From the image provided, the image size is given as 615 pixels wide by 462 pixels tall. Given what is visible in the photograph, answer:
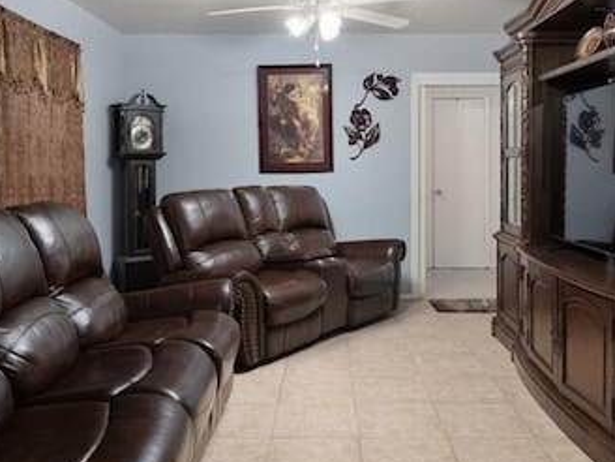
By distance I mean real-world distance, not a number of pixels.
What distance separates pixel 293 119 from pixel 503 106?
198 cm

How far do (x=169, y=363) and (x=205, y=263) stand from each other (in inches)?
63.8

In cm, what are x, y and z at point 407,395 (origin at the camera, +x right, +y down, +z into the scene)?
(55, 89, 324)

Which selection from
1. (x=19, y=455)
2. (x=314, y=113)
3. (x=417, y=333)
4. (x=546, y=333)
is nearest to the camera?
(x=19, y=455)

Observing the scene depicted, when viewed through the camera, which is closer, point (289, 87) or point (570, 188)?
point (570, 188)

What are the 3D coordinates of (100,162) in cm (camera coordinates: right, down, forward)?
(-165, -56, 454)

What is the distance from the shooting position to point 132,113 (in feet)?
15.0

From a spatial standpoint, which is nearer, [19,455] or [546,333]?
[19,455]

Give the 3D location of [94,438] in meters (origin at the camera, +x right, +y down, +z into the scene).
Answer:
(-0.63, 0.60, 1.78)

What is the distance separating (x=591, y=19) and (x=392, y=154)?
2407 millimetres

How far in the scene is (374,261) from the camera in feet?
15.3

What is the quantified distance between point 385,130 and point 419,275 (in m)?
1.38

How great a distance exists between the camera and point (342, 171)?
17.2 feet

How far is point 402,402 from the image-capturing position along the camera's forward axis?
314 centimetres

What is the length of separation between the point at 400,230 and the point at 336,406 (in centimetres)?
251

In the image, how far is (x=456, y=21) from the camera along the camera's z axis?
4.53 metres

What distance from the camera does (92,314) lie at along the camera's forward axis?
2.64m

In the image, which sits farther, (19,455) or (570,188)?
(570,188)

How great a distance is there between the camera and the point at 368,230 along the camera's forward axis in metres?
5.34

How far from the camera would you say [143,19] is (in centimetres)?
444

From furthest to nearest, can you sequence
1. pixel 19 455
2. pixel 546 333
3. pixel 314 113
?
pixel 314 113 → pixel 546 333 → pixel 19 455

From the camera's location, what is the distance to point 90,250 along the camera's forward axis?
2824mm

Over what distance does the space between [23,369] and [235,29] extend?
357 cm
